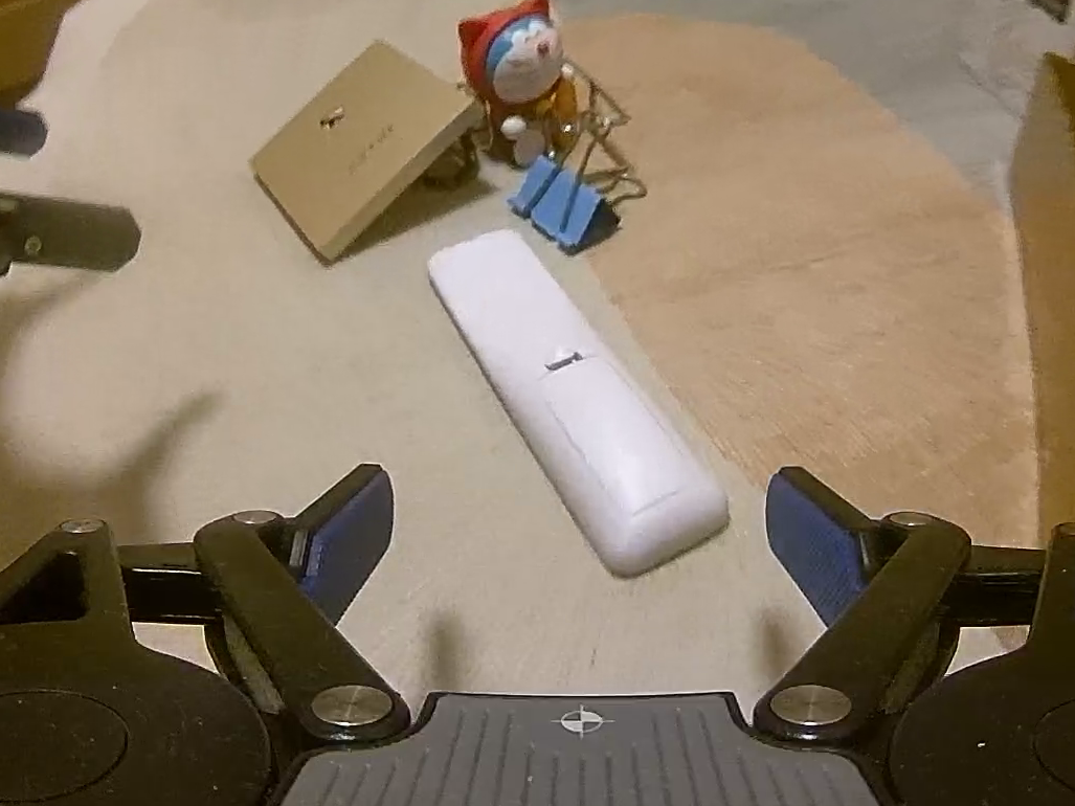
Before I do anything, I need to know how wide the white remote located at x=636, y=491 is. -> 3.6 cm
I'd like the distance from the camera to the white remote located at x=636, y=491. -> 20.5 cm
